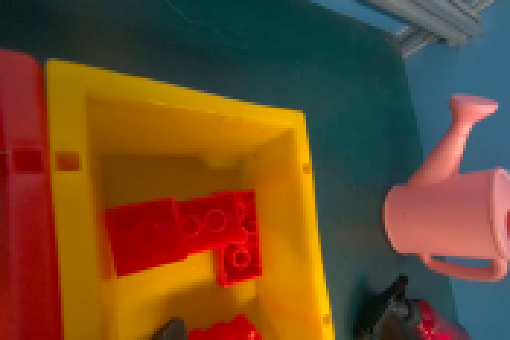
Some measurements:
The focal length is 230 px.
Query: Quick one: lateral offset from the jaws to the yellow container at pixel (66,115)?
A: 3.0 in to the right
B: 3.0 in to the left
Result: B
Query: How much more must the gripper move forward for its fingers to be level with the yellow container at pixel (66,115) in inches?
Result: 0.9 in
